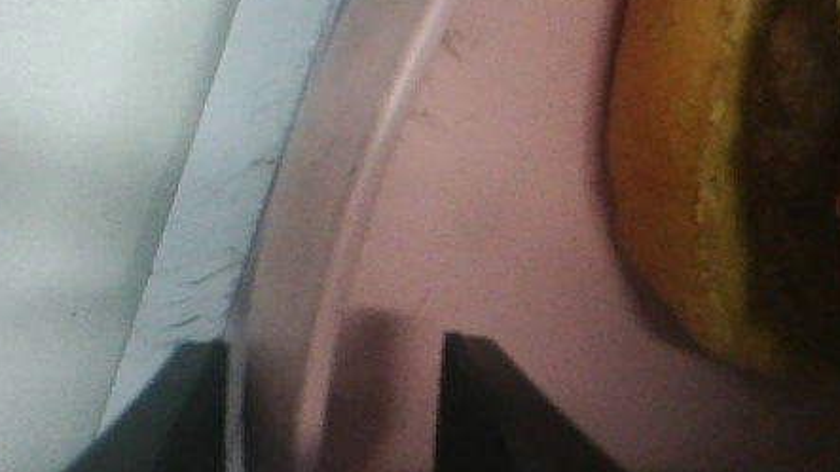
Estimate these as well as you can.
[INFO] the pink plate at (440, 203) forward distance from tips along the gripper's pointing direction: 3.3 cm
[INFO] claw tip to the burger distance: 8.2 cm
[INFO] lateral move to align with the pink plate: right 1.7 cm
